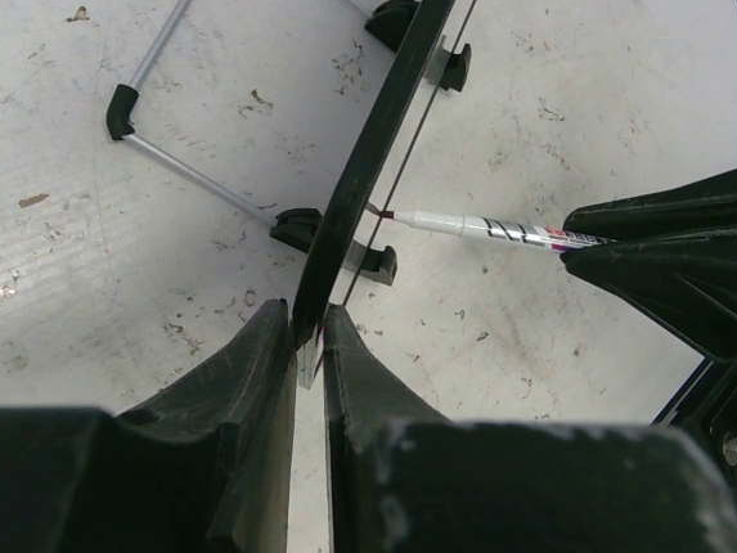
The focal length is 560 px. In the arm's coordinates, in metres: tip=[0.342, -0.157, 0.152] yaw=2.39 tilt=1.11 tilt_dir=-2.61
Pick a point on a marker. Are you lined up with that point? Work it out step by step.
Marker: at (463, 225)
Going straight down, the gripper lands at: (307, 314)
Gap right in the image ≈ 0.093 m
Gap up in the image ≈ 0.041 m
Image right, in the arm's axes = (cos(yaw), sin(yaw)) = (cos(2.39), sin(2.39)) = (-0.731, 0.683)
Image up, in the arm's axes = (-sin(yaw), cos(yaw)) = (-0.683, -0.731)
Move = gap right × image right + gap up × image up = 0.093 × (-0.731, 0.683) + 0.041 × (-0.683, -0.731) = (-0.096, 0.034) m
Goal = tip + move = (0.342, -0.157) + (-0.096, 0.034) = (0.246, -0.123) m
Distance to move = √((-0.096)² + 0.034²) = 0.102 m
Lined up (within 0.02 m)? 0.102 ≥ 0.02, so no
